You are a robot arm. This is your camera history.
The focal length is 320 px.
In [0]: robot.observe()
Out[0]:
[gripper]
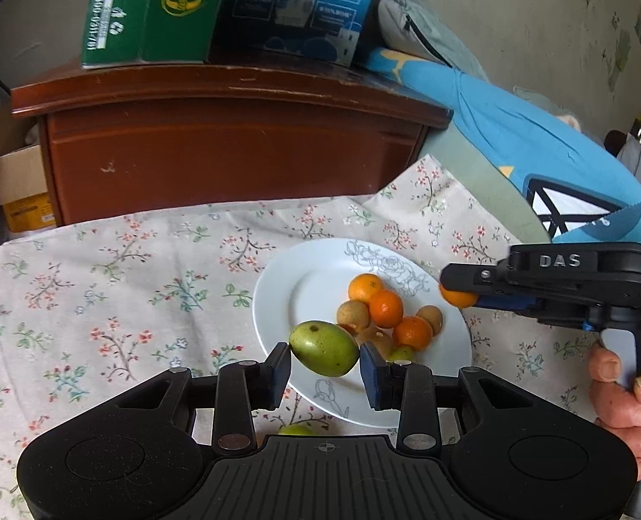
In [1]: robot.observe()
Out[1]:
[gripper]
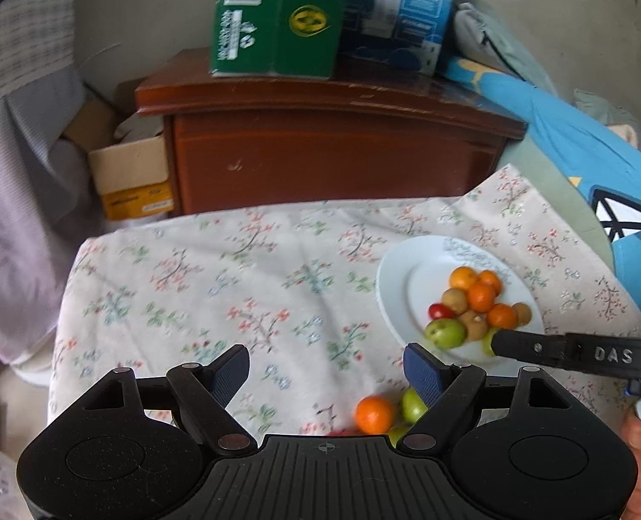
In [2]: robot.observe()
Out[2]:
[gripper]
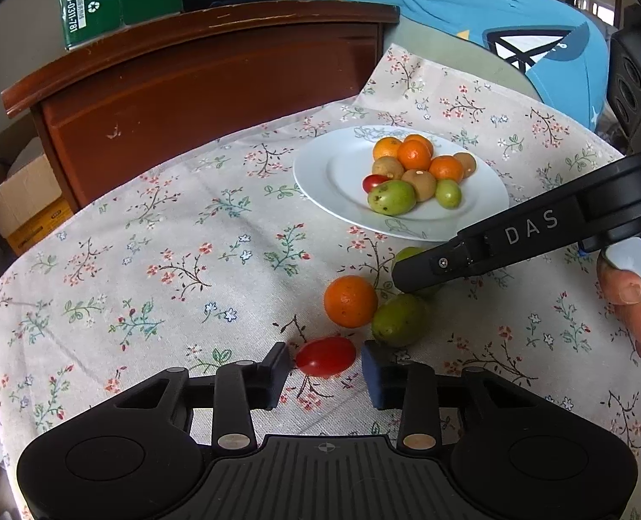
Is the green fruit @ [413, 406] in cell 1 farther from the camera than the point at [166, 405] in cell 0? Yes.
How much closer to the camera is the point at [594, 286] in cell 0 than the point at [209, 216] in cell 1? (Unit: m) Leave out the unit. 0.245
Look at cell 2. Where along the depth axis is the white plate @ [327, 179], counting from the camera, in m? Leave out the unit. 0.277
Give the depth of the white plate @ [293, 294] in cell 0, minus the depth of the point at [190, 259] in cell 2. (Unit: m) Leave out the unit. 0.057
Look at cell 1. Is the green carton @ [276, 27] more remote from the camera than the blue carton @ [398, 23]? No.
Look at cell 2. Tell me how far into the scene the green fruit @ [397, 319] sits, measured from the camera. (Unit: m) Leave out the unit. 0.158
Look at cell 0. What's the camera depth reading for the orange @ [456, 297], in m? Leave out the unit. 0.206
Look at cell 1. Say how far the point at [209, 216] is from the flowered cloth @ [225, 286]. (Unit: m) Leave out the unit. 0.100
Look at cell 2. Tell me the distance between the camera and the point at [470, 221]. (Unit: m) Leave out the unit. 0.235
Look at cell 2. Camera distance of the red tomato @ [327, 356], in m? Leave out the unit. 0.154
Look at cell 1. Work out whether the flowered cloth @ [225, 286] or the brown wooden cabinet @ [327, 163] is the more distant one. brown wooden cabinet
